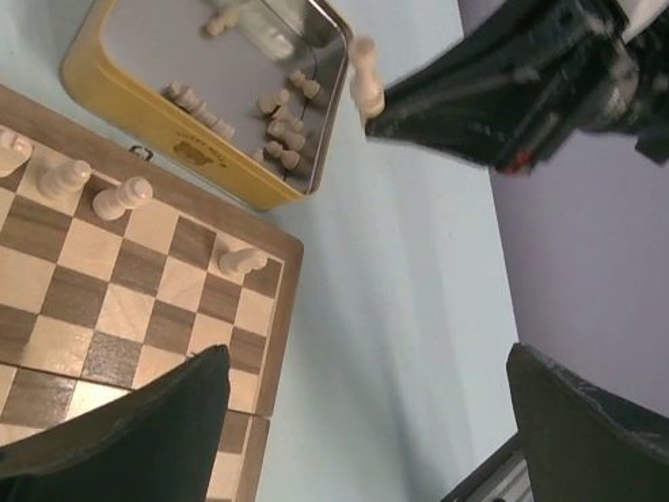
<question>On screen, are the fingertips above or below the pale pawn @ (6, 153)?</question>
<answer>below</answer>
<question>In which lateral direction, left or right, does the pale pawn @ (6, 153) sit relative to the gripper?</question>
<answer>left</answer>
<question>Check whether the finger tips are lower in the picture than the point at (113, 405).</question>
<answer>no</answer>
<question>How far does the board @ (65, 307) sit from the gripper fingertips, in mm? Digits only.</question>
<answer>225</answer>
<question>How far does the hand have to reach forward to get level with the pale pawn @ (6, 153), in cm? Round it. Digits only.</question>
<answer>13</answer>
